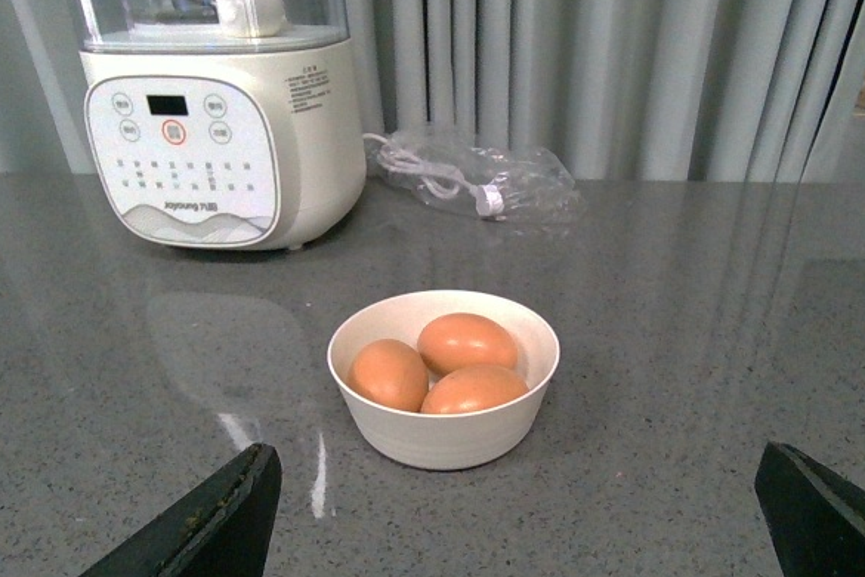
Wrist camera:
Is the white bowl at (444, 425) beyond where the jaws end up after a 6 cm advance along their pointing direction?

yep

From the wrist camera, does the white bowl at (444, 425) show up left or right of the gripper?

left

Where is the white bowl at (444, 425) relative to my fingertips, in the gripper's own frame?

1.5 cm to the left / 9.8 cm down / 12.9 cm forward

